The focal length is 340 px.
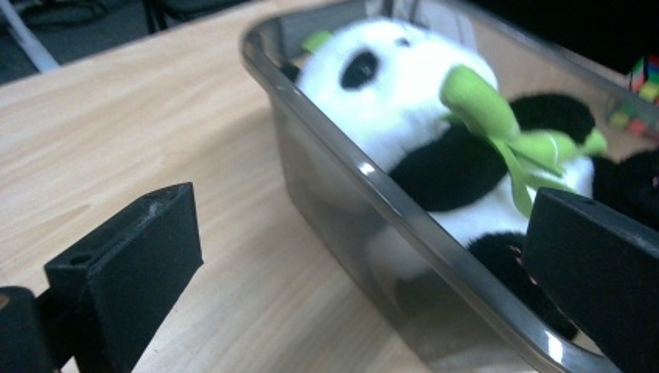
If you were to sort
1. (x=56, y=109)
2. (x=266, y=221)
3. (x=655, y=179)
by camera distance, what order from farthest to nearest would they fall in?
(x=56, y=109), (x=266, y=221), (x=655, y=179)

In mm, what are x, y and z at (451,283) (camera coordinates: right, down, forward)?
(41, 33, 114)

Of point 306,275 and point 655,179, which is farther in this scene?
point 306,275

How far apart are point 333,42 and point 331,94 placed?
4.1cm

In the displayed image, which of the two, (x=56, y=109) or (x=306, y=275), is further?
(x=56, y=109)

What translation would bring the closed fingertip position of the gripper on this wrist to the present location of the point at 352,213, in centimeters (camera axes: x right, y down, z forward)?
(0.3, 0.7, 7.1)

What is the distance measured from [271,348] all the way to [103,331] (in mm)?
170

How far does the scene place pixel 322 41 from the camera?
220 millimetres

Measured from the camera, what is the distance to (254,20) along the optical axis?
17.80 inches

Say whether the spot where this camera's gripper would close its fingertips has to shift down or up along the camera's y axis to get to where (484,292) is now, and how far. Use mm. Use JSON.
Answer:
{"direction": "down", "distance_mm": 26}

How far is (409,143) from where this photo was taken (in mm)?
173

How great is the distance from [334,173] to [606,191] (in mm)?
139

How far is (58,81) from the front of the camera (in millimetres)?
348

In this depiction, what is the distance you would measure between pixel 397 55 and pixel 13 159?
1.066 ft

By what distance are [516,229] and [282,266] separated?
0.157 meters

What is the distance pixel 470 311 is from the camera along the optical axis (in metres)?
0.135

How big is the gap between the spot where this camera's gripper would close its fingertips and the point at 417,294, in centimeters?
7.8

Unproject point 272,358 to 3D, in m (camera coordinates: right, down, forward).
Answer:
(-0.035, 0.106, 0.207)

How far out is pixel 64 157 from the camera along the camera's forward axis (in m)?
0.289

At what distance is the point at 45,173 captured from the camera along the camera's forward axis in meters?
0.278

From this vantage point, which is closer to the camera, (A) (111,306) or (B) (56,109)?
(A) (111,306)

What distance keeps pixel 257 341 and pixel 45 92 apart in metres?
0.332

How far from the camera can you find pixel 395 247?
0.532 ft

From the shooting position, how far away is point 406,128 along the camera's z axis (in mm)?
173

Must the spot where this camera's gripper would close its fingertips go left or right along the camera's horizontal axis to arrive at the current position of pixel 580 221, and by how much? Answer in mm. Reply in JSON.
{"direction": "right", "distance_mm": 44}

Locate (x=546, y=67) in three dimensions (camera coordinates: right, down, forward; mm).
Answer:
(139, -77, 215)

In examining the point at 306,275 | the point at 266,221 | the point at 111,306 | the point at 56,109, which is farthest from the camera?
the point at 56,109
